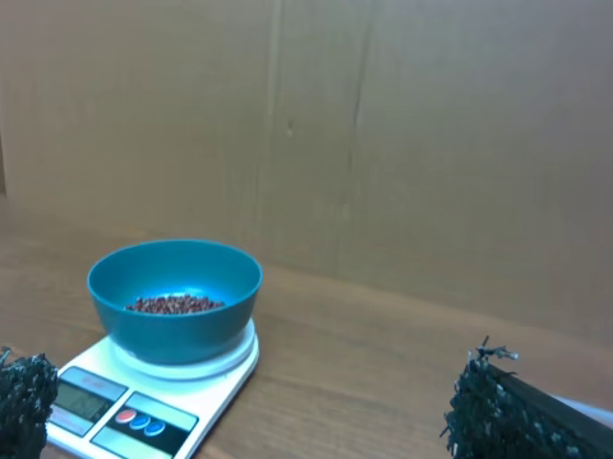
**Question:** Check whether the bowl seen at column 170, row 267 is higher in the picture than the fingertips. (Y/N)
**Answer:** Y

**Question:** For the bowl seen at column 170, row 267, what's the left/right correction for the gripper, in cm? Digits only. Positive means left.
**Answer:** 10.5

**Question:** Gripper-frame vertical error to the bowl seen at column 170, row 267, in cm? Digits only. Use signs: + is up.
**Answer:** -17.0

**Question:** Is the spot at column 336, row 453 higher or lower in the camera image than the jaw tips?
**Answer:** lower

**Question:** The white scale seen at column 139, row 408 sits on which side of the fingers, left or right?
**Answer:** left

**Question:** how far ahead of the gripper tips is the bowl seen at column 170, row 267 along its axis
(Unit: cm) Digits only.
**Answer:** 34.5

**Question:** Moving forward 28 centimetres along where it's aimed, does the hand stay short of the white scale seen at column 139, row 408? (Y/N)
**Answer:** N

